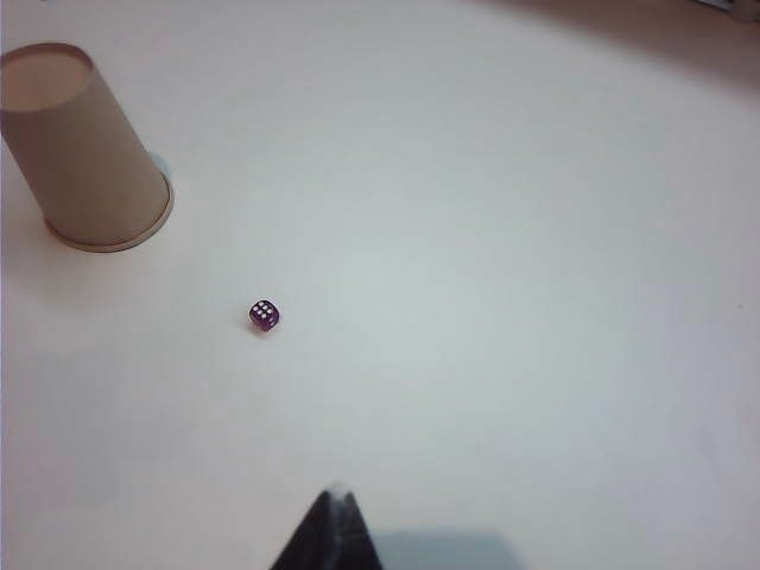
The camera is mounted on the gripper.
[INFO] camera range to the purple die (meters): 0.290
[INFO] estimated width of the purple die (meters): 0.017
